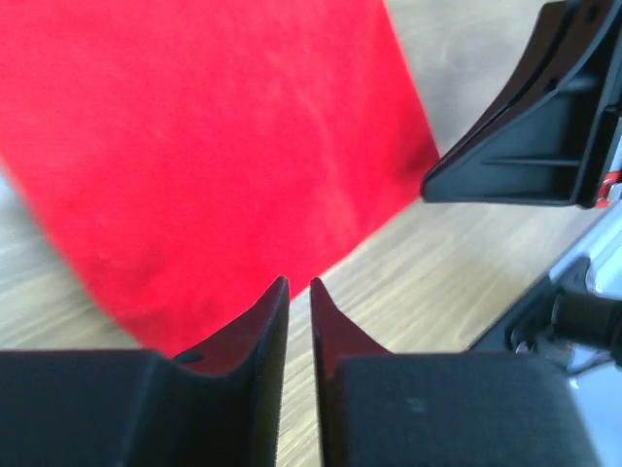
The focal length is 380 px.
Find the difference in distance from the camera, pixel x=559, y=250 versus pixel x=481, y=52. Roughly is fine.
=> 12 cm, approximately.
